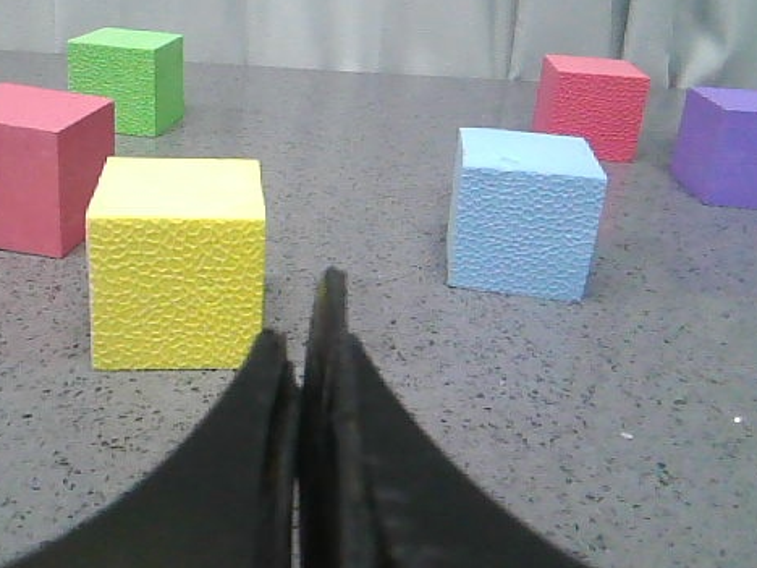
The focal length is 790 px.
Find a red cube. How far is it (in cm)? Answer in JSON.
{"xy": [20, 151], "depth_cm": 34.5}
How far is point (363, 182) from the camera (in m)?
0.485
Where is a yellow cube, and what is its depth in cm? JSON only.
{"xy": [175, 224], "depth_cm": 26.4}
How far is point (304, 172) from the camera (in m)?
0.495
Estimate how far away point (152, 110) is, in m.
0.533
